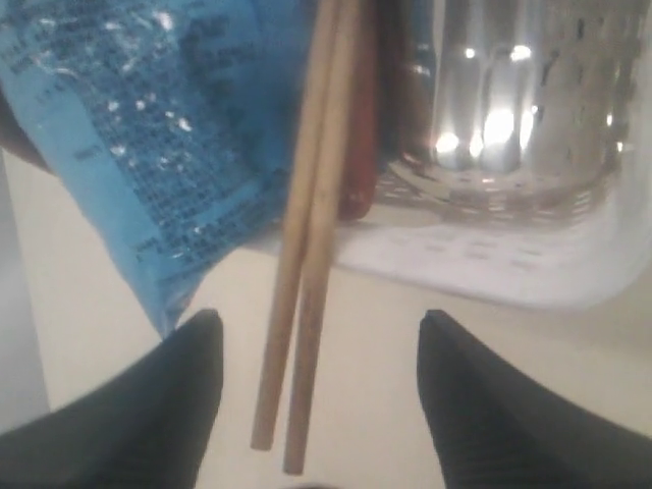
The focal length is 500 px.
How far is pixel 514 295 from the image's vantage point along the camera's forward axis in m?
0.097

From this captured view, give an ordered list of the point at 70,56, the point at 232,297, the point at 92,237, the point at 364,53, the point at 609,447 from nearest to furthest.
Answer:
the point at 609,447, the point at 70,56, the point at 364,53, the point at 232,297, the point at 92,237

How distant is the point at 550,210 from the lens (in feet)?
0.399

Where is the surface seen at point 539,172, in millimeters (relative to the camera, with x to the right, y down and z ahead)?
(50, -12, 118)

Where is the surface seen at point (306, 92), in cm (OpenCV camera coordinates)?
(-0.5, -3.3, 12.6)

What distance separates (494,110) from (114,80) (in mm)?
84

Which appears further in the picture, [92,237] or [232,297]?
[92,237]

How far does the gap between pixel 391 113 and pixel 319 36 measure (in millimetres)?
26

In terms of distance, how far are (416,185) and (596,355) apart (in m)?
0.103

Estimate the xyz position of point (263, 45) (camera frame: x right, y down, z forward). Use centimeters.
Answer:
(-1.5, -4.2, 12.1)

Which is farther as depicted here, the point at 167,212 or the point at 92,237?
the point at 92,237

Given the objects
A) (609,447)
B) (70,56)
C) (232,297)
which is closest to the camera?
(609,447)

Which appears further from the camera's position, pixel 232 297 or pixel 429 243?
pixel 232 297

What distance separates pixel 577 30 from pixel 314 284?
81 millimetres

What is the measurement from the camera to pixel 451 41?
11.9 centimetres

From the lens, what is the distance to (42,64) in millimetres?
103

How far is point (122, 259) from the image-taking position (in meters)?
0.123

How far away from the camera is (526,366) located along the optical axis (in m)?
0.196

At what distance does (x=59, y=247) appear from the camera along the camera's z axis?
1.264 ft

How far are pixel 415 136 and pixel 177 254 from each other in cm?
6.5

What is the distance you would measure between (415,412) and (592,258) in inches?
6.07

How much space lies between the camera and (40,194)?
0.385 metres

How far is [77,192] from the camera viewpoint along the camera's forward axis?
0.387 ft
